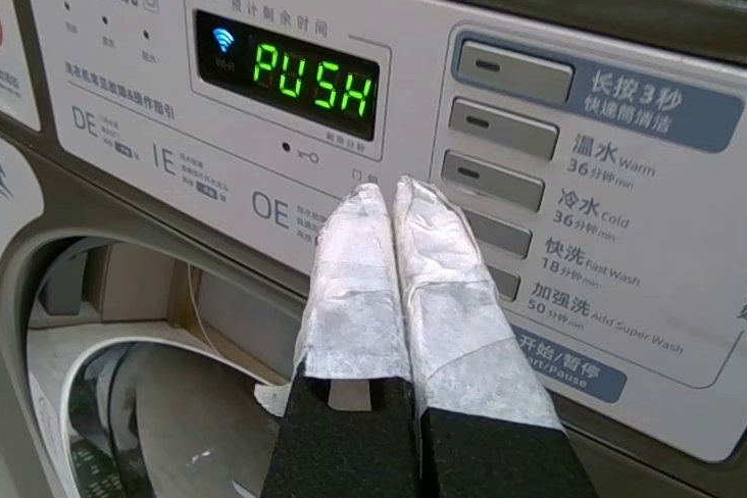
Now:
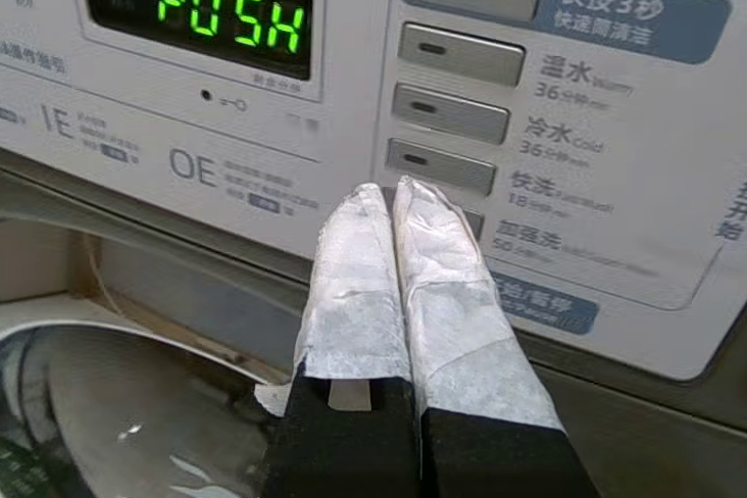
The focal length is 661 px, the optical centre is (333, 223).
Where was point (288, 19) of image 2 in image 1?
[358, 88]
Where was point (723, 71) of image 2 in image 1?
[737, 162]
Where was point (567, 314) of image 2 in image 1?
[596, 381]
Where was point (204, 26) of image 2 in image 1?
[289, 88]
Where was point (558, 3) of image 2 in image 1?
[588, 90]
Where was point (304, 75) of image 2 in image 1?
[369, 136]
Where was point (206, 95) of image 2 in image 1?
[286, 147]
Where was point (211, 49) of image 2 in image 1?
[294, 108]
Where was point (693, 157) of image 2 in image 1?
[714, 240]
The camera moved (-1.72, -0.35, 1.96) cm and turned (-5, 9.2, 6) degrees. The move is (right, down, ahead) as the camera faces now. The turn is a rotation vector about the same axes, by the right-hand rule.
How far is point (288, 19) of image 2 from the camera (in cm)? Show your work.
In image 1: (358, 88)
Lens distortion: small
Without the rotation = (358, 88) rotated by (5, -9.2, -6) degrees = (233, 29)
Parallax in x = 233 − 288 = -55 px
Pixels from centre = 233 − 333 = -100 px
Depth = (focal length × move right − pixels from centre × move ahead) ÷ parallax = (661 × (-1.72) − (-100) × 1.96) ÷ (-55) = (-1136.92 − (-196)) ÷ (-55) = -940.92 ÷ (-55) = 17.1 cm
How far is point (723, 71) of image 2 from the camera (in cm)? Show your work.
In image 1: (737, 162)
Lens distortion: small
Without the rotation = (737, 162) rotated by (5, -9.2, -6) degrees = (597, 76)
Parallax in x = 597 − 723 = -126 px
Pixels from centre = 597 − 333 = 264 px
Depth = (focal length × move right − pixels from centre × move ahead) ÷ parallax = (661 × (-1.72) − 264 × 1.96) ÷ (-126) = (-1136.92 − 517.44) ÷ (-126) = -1654.36 ÷ (-126) = 13.1 cm
